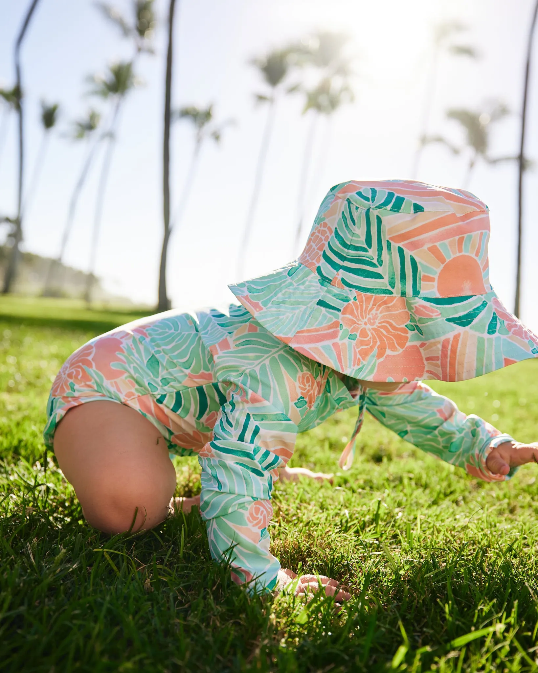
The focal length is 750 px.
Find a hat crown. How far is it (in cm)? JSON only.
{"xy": [401, 240], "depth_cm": 65.5}
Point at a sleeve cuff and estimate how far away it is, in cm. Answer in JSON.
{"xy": [487, 453], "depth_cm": 77.7}
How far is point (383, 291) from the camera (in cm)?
67.1
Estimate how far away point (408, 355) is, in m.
0.679
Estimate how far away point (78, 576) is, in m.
0.616
